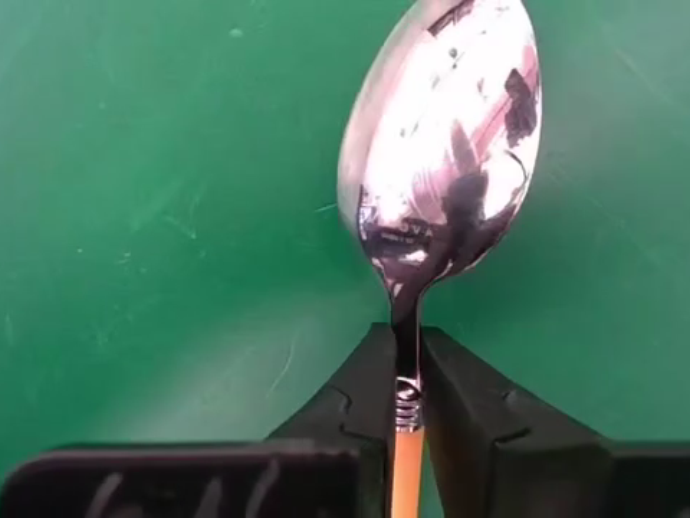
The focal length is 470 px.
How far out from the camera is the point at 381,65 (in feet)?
0.299

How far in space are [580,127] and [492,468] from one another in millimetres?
76

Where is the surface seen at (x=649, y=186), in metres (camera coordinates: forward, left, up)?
(0.099, -0.067, 0.016)

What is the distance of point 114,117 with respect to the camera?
0.108 m

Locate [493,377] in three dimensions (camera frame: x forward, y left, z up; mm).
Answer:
(76, -25, -20)

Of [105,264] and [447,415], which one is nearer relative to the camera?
[447,415]

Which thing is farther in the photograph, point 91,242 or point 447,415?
point 91,242

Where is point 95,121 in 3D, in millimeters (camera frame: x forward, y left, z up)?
(109, 57, 31)

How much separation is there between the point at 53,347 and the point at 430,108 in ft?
0.364

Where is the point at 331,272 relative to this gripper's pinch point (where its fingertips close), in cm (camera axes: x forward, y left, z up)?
(0.1, 1.8, 1.7)

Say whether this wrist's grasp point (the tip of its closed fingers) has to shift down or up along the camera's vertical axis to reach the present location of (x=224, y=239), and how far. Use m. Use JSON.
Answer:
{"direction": "up", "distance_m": 0.025}

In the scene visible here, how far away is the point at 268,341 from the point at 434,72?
0.072 metres

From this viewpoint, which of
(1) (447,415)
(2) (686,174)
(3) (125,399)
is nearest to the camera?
(1) (447,415)

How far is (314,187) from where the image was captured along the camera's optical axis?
0.349 feet

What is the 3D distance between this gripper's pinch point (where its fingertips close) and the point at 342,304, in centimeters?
1.8

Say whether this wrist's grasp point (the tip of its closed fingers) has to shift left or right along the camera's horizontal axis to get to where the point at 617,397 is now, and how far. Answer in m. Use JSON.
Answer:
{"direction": "right", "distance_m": 0.052}

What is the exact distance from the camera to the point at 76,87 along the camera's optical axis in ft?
0.352

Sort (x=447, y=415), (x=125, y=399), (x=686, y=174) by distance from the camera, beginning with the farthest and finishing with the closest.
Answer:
(x=125, y=399) → (x=686, y=174) → (x=447, y=415)

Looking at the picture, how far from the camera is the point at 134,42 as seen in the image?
0.340ft

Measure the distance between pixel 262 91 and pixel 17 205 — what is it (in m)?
0.067

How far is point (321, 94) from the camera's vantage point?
0.334 feet

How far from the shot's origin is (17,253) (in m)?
0.118

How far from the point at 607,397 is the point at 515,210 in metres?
0.056

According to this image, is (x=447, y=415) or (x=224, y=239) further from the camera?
(x=224, y=239)

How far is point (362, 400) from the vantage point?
6.8cm

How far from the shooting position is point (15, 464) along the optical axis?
132 mm
